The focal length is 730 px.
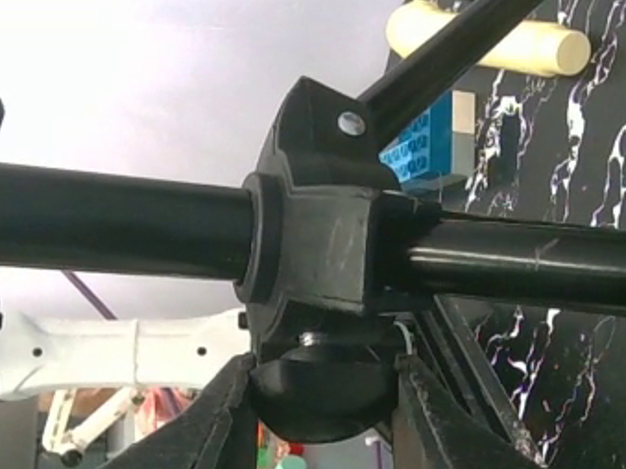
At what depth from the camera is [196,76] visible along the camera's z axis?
2.504 ft

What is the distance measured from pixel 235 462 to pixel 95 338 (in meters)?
0.48

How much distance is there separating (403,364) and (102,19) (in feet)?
2.18

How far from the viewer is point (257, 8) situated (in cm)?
73.4

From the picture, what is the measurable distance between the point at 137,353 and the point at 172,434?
1.531 feet

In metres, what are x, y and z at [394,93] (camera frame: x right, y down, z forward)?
(0.018, -0.032, 0.165)

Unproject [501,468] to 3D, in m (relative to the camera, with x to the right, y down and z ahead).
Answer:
(0.022, 0.028, 0.084)

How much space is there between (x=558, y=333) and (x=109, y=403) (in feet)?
4.04

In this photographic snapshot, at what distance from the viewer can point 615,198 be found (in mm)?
392

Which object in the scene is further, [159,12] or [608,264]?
[159,12]

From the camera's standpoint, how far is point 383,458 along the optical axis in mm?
662

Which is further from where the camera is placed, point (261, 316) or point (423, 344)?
point (423, 344)

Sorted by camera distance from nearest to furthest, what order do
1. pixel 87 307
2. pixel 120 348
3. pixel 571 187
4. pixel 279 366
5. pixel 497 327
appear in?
pixel 279 366
pixel 571 187
pixel 497 327
pixel 120 348
pixel 87 307

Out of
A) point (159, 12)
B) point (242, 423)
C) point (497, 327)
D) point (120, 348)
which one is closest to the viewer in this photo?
point (242, 423)

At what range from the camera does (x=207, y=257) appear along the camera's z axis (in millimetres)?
135

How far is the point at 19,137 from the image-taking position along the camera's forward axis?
767 mm

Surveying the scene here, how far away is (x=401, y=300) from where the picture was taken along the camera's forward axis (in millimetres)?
122

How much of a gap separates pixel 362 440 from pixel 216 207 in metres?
0.62

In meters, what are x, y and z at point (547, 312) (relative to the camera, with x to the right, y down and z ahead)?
(0.145, 0.049, 0.442)

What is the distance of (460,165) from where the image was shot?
1.794 ft

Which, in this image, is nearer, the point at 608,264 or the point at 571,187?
the point at 608,264

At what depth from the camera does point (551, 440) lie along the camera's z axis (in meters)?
0.42

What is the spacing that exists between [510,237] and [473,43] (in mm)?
83
